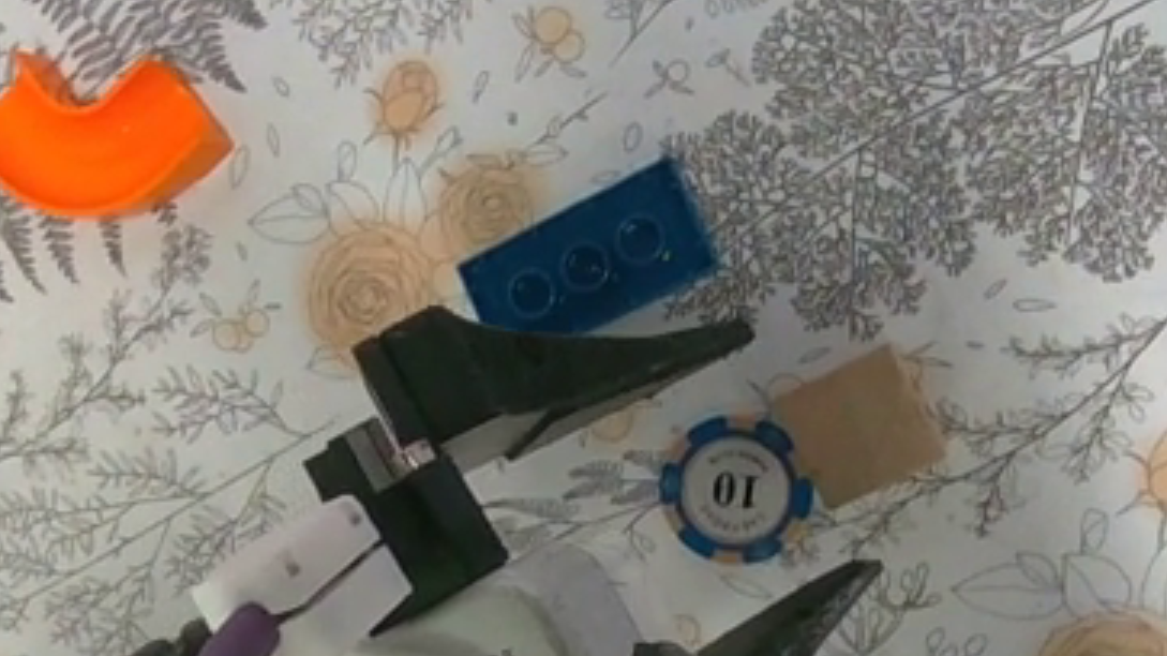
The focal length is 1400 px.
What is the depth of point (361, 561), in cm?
18.4
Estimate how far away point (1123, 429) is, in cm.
33.4
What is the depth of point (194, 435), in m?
0.426
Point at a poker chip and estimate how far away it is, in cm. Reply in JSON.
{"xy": [737, 493], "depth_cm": 36.7}
